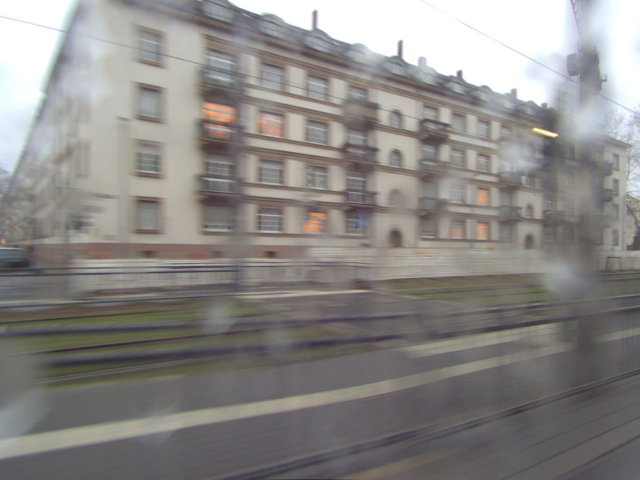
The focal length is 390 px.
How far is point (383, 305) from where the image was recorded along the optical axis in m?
17.5

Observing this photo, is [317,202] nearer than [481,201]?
Yes

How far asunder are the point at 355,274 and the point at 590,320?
41.4 feet

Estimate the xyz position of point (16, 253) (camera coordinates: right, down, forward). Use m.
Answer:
(-18.77, 0.82, 24.03)

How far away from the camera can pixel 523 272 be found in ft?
72.7

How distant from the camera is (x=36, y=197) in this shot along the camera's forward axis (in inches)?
1809

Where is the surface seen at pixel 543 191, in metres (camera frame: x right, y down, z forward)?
(3.69, -0.76, 6.58)

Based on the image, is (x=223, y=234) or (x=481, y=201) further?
(x=481, y=201)

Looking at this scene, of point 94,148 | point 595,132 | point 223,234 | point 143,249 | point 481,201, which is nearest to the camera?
point 595,132

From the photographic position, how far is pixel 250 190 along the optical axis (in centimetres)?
2611

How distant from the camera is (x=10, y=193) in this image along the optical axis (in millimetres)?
47182

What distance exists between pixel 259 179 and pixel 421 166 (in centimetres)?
1467

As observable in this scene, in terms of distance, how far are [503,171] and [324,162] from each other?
20682 mm

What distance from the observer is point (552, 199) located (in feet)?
21.4

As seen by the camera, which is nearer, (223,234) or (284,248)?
(223,234)

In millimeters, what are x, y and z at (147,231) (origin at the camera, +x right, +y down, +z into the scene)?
(-10072, -472, 22781)

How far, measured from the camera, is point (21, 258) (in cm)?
2415

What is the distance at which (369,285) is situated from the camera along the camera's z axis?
48.6 ft

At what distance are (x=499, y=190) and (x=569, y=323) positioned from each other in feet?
131

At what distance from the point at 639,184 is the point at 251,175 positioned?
192 ft

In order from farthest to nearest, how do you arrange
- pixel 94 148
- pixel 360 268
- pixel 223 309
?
pixel 94 148, pixel 360 268, pixel 223 309

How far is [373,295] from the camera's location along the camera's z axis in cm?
1730

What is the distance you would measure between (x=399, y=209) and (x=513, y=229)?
51.4 ft
